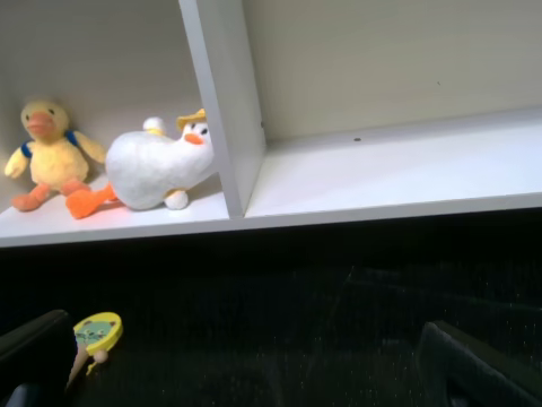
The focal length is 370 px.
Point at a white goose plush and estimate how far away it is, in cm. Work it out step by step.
Location: (157, 167)
Edge pixels: (132, 132), (144, 208)
Span in pixels = sqrt((144 - 132)**2 + (208 - 132)**2) = 77 px
Real span ~ 7.4 cm
Depth = focal length * real span / span in pixels = 370 * 7.4 / 77 = 35.6 cm
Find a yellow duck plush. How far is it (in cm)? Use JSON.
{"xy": [49, 153], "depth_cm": 43.7}
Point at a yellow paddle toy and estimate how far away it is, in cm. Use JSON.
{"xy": [95, 336], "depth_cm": 33.3}
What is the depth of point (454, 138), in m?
0.395
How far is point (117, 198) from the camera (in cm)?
39.4
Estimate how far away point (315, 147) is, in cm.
44.4
